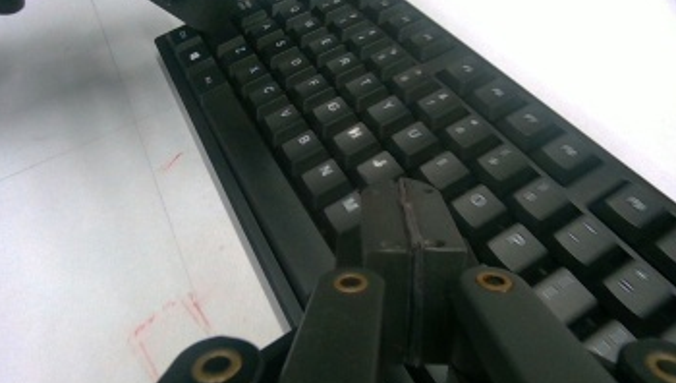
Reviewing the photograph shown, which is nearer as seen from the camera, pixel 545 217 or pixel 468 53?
pixel 545 217

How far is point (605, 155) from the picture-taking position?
145mm

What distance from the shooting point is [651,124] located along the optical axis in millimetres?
175

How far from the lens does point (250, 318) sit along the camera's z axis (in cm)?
15.2

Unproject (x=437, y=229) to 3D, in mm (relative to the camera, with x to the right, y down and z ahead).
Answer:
(20, 7, 82)

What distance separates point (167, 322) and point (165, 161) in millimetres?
81

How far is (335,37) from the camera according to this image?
8.23 inches

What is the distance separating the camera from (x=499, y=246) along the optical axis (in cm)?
12.9

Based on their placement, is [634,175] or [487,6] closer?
[634,175]

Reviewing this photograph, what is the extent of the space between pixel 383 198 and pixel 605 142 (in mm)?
132

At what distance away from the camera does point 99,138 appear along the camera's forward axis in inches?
8.66

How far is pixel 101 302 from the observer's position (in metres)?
0.16

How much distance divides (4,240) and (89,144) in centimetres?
5.8

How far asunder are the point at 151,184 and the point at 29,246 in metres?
0.06

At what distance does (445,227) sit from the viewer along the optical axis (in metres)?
0.08

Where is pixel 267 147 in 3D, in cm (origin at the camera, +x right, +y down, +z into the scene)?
(-2.9, -1.8, 17.6)

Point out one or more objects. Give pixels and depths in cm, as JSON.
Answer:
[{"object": "keyboard", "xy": [452, 105], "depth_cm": 16.8}]

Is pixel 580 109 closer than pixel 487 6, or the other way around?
pixel 580 109
